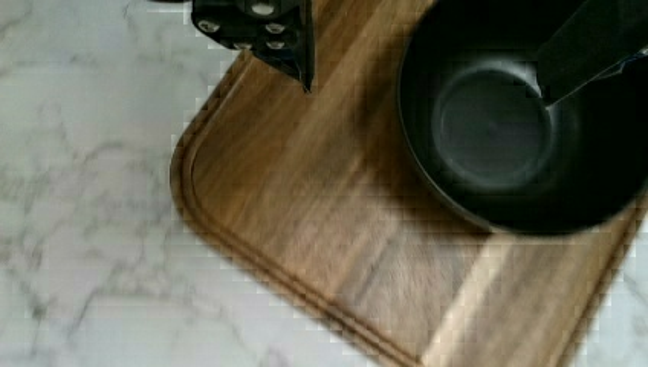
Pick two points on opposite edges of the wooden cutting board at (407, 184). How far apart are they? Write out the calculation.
Physical span ~ 30.8 cm
Edge pixels: (236, 62), (590, 314)
Span in pixels = sqrt((590 - 236)**2 + (314 - 62)**2) = 435 px
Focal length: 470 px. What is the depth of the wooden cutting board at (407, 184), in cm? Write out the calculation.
Depth = focal length * physical span / span in pixels = 470 * 30.8 / 435 = 33.3 cm
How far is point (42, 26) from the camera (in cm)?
36.1
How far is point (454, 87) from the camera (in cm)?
34.8
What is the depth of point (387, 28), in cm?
36.0
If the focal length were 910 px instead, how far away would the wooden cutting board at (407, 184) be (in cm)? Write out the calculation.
Depth = focal length * physical span / span in pixels = 910 * 30.8 / 435 = 64.4 cm
